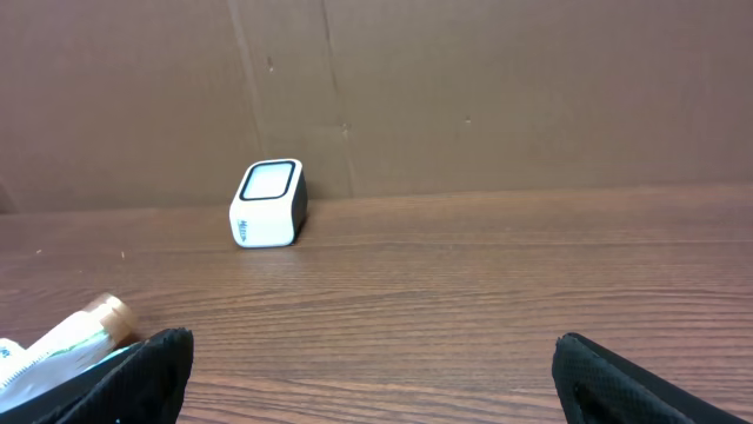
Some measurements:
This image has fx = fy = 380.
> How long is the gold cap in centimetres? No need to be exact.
roughly 4 cm
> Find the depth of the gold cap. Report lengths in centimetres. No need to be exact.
roughly 35 cm
